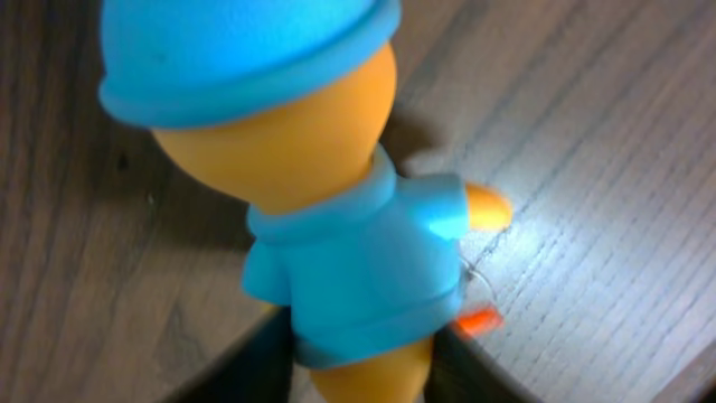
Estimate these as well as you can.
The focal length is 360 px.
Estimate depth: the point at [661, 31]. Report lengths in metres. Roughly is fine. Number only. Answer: 0.10
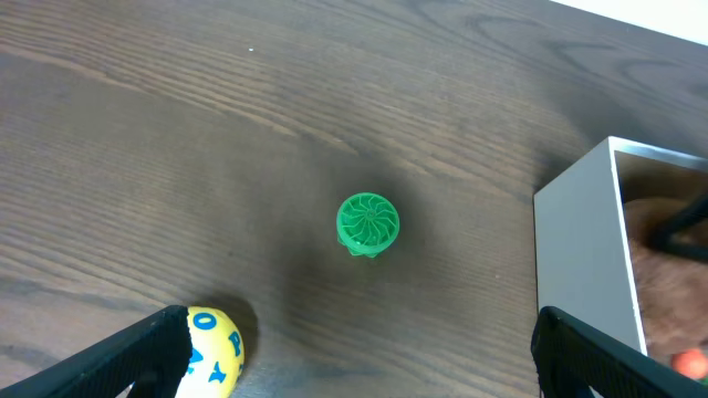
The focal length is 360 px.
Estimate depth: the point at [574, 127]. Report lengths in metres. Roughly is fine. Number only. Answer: 0.41
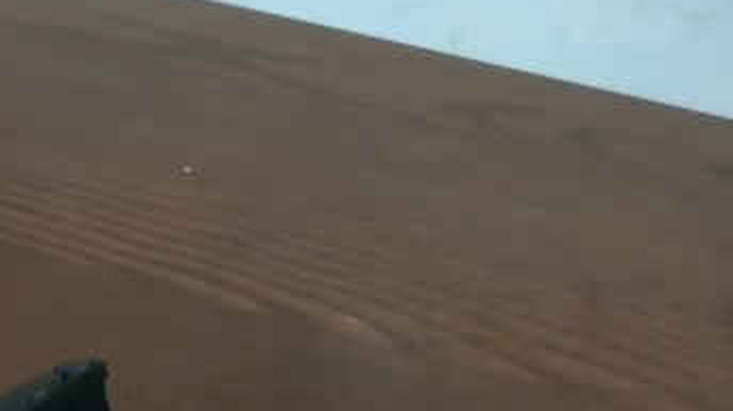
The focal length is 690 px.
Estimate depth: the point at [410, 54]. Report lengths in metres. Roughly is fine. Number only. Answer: 0.59
